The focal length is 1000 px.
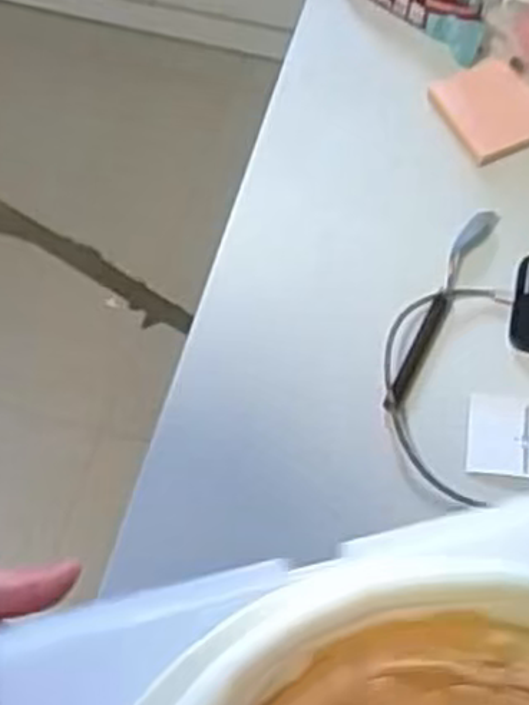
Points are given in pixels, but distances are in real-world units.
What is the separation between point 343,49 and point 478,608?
57.8 centimetres

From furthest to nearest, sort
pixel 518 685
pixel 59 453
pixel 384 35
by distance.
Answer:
1. pixel 59 453
2. pixel 384 35
3. pixel 518 685

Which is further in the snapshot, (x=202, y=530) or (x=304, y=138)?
(x=304, y=138)

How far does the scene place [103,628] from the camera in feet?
1.46

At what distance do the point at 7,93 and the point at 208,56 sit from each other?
373 millimetres

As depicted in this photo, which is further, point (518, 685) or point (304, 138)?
point (304, 138)

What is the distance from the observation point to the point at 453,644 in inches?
10.93

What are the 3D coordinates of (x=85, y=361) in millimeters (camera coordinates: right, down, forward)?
(-270, 15, 1545)

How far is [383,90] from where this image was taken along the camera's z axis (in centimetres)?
75.1

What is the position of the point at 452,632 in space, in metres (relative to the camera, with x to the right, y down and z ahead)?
(0.054, 0.080, 0.279)

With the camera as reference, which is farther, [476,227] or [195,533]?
[476,227]

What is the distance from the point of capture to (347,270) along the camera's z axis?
2.193ft

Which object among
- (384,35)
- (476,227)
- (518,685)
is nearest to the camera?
(518,685)

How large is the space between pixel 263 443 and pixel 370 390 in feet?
0.25

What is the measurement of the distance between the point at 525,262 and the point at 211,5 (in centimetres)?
122.5

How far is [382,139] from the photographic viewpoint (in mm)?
725

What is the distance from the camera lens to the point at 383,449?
2.054 ft

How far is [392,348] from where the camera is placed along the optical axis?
646mm

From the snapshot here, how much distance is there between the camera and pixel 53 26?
6.184 ft

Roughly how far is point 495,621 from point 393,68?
56.9 centimetres

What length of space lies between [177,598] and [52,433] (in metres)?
1.07

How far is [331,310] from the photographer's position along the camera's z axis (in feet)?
2.15

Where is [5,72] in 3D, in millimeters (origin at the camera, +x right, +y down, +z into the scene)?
(-467, -508, 1877)
